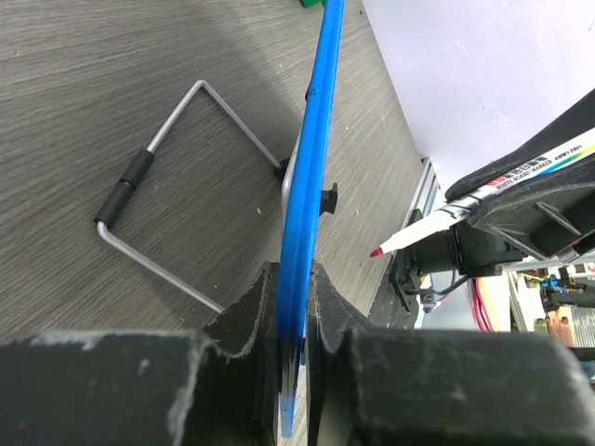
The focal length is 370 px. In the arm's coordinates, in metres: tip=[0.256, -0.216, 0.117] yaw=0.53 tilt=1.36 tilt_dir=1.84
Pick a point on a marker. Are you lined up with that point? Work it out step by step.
Marker: at (579, 148)
Where the gripper would land if it went straight down: (148, 297)
Error right in the picture ≈ 0.097 m
Error up in the picture ≈ 0.063 m
Picture right, in the arm's axes = (cos(yaw), sin(yaw)) = (cos(0.53), sin(0.53)) = (0.863, 0.506)
Picture up, in the arm's axes = (-sin(yaw), cos(yaw)) = (-0.506, 0.863)
Move = error right * picture right + error up * picture up = 0.097 * (0.863, 0.506) + 0.063 * (-0.506, 0.863) = (0.052, 0.103) m
Target = tip + move = (0.256, -0.216) + (0.052, 0.103) = (0.308, -0.113) m
Distance to move = sqrt(0.052^2 + 0.103^2) = 0.115 m
Lined up (within 0.02 m)? 0.115 >= 0.02, so no
